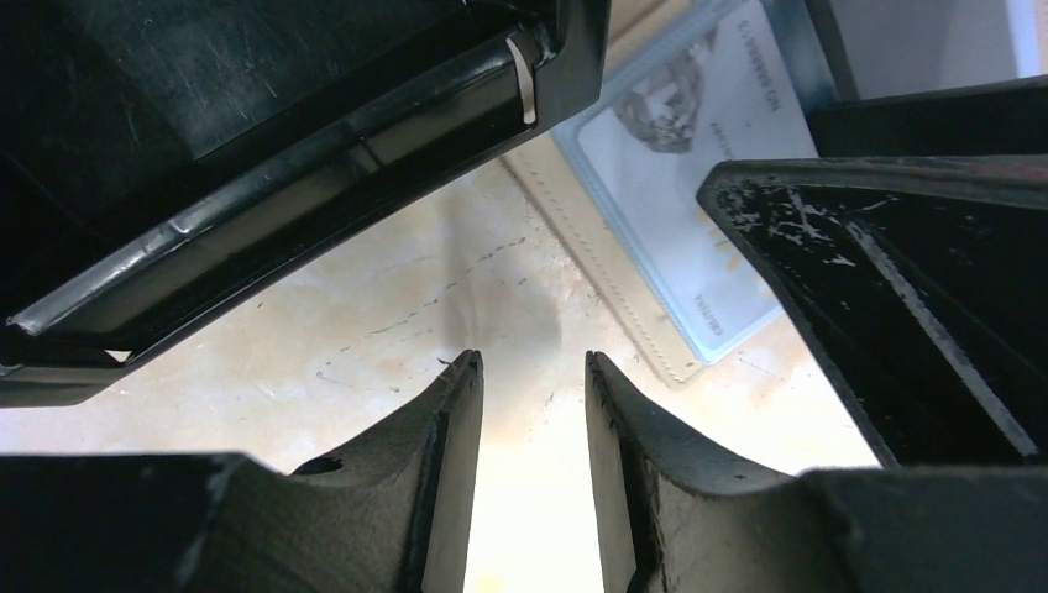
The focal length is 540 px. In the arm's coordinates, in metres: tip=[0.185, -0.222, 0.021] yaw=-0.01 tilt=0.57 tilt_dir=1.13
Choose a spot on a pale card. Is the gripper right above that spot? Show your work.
Pale card: at (692, 161)
Going straight down, the gripper lands at: (522, 347)
Error right in the picture ≈ 0.045 m
Error up in the picture ≈ 0.054 m
Picture right, in the arm's axes = (cos(yaw), sin(yaw)) = (cos(-0.01), sin(-0.01)) = (1.000, -0.010)
Picture up, in the arm's axes = (-sin(yaw), cos(yaw)) = (0.010, 1.000)
Move = error right × picture right + error up × picture up = 0.045 × (1.000, -0.010) + 0.054 × (0.010, 1.000) = (0.046, 0.054) m
New position = tip + move = (0.185, -0.222) + (0.046, 0.054) = (0.231, -0.168) m
Length of the move = √(0.046² + 0.054²) = 0.071 m
Lined up (within 0.02 m)? 0.071 ≥ 0.02, so no
